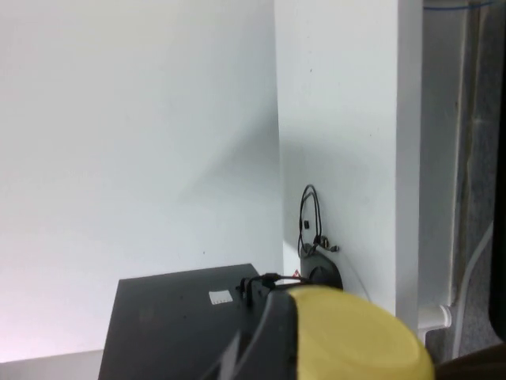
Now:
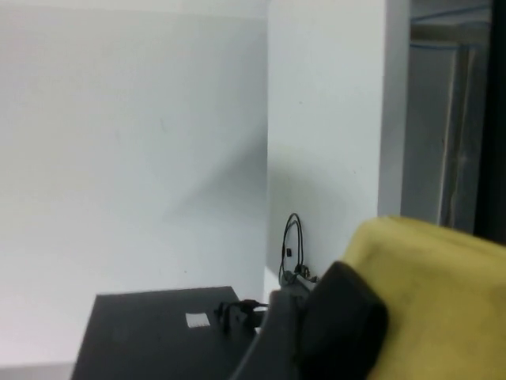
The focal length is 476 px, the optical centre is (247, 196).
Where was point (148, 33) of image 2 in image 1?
[150, 14]
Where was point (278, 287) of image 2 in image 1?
[298, 261]
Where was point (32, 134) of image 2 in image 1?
[44, 125]
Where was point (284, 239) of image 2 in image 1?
[300, 212]
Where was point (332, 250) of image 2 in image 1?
[351, 218]
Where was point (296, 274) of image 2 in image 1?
[316, 245]
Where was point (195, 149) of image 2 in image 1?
[206, 129]
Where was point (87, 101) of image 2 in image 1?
[95, 88]
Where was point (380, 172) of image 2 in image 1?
[397, 134]
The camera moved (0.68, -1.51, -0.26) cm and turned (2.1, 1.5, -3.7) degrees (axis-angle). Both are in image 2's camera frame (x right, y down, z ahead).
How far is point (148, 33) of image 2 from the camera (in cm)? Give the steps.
Same point in image 1: (150, 14)
Lens distortion: small
Without the rotation = (150, 14) rotated by (-2.1, -1.5, 3.7) degrees = (150, 27)
Disparity in y = 27 - 33 = -6 px, too small to triangulate
Depth ≈ 126.7 cm
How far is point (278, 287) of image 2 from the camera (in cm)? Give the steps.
Same point in image 1: (298, 261)
Lens distortion: small
Without the rotation = (298, 261) rotated by (-2.1, -1.5, 3.7) degrees = (281, 281)
Disparity in y = 281 - 287 = -6 px, too small to triangulate
Depth ≈ 112.2 cm
